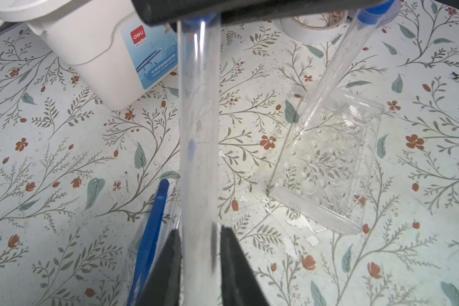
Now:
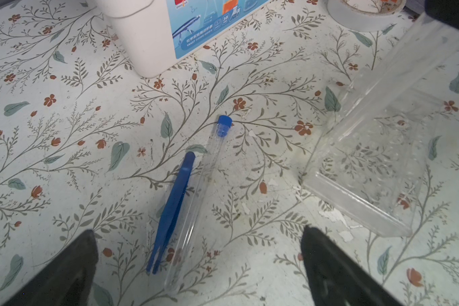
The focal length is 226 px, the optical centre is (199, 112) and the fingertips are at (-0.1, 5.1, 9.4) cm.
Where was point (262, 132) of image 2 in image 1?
[230, 151]
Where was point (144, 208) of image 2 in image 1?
[123, 242]
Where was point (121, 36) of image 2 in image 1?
[84, 78]
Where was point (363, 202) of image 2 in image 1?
[321, 207]
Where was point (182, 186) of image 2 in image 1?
[158, 215]
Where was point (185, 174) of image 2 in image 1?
[161, 202]
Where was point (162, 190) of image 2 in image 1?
[139, 222]
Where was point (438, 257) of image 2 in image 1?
[393, 248]
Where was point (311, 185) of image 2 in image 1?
[278, 196]
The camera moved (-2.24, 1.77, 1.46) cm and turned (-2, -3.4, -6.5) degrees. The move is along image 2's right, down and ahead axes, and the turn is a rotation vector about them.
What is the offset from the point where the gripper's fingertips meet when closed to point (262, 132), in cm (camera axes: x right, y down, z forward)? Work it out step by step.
Same point in image 1: (230, 151)
Lens distortion: small
With the camera's turn undone = (230, 151) rotated by (2, 3.4, 6.5) degrees = (239, 147)
Shift in x = 239 - 262 = -23 px
Pixels from centre = 239 - 199 = 40 px
Depth = (focal length * move right - pixels from centre * move ahead) / shift = (226 * (-2.24) - 40 * 1.46) / (-23) = (-506.24 - 58.4) / (-23) = -564.64 / (-23) = 24.5 cm
Right of the camera ~ 6.8 cm
Down from the camera ~ 2.0 cm
From the fingertips = (right, down, depth) - fingertips = (6.8, 2.0, 24.5) - (-0.1, 5.1, 9.4) = (6.9, -3.1, 15.1) cm
Between the fingers? no
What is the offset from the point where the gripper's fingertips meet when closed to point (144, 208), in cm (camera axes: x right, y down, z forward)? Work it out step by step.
Same point in image 1: (123, 242)
Lens distortion: small
With the camera's turn undone = (123, 242) rotated by (2, 3.4, 6.5) degrees = (126, 221)
Shift in x = 126 - 144 = -18 px
Pixels from centre = 126 - 199 = -73 px
Depth = (focal length * move right - pixels from centre * move ahead) / shift = (226 * (-2.24) - (-73) * 1.46) / (-18) = (-506.24 - (-106.58)) / (-18) = -399.66 / (-18) = 22.2 cm
Right of the camera ~ -5.5 cm
Down from the camera ~ 8.8 cm
From the fingertips = (right, down, depth) - fingertips = (-5.5, 8.8, 22.2) - (-0.1, 5.1, 9.4) = (-5.4, 3.7, 12.8) cm
Between the fingers? no
